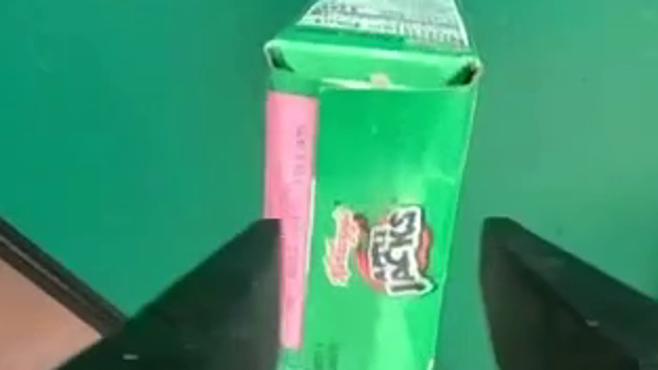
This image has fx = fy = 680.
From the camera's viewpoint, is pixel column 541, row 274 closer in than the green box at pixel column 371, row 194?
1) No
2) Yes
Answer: 2)
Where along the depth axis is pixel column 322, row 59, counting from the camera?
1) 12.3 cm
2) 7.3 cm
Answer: 1)
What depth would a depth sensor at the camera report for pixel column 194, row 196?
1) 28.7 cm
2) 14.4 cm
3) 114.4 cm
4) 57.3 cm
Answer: 1)
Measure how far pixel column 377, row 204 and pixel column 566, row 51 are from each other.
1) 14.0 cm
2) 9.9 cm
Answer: 1)
